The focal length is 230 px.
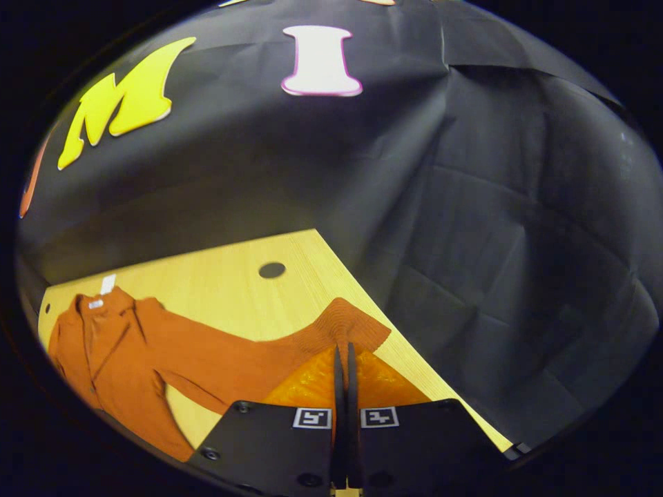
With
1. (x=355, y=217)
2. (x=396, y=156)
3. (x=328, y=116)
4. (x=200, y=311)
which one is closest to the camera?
(x=200, y=311)

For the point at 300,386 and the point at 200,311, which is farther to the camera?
the point at 200,311

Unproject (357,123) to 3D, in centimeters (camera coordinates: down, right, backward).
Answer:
(-32.5, 5.4, -43.2)

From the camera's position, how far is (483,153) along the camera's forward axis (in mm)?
413

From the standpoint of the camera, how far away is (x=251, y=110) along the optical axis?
33.1cm

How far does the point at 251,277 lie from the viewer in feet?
1.320

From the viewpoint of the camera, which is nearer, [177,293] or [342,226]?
[177,293]

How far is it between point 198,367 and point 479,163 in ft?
2.386

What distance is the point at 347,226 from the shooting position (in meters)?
0.610

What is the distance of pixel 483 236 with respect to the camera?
47.9 cm

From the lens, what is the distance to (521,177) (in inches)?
13.88

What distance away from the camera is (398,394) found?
0.077 m

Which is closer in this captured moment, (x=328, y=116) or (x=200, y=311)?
(x=200, y=311)

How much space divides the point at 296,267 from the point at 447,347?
0.583 meters

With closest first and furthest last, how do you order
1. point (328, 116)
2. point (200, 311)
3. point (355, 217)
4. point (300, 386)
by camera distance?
1. point (300, 386)
2. point (200, 311)
3. point (328, 116)
4. point (355, 217)

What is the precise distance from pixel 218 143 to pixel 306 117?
190mm

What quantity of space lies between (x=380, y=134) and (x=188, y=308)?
587 millimetres

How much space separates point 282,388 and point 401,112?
2.006ft

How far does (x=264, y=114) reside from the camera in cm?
34.8

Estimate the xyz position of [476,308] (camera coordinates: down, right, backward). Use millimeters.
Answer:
(194, 410, -511)

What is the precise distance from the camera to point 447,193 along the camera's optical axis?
538mm

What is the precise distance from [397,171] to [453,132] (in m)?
0.216

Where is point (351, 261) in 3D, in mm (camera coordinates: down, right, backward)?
(48, 64, -696)
